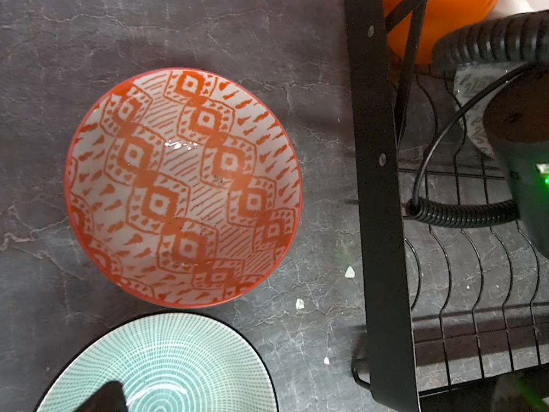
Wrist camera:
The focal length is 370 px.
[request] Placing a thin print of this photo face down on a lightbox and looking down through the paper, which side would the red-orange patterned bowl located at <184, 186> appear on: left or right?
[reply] right
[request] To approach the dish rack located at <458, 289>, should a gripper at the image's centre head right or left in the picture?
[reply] right
